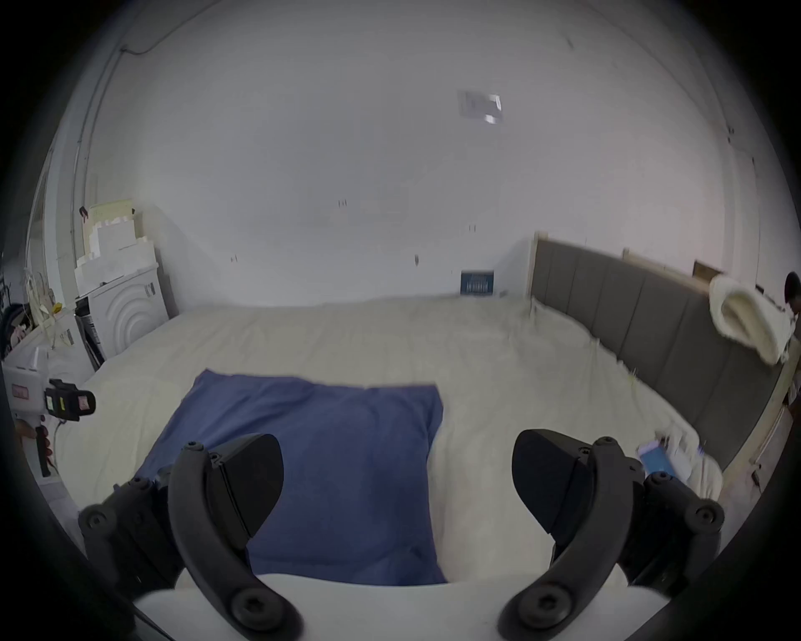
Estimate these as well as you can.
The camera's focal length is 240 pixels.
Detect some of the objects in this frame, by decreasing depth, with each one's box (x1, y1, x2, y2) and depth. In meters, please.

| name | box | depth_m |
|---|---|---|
| dark blue box | [460, 271, 494, 296] | 1.168 |
| blue pillowcase | [137, 370, 445, 585] | 0.275 |

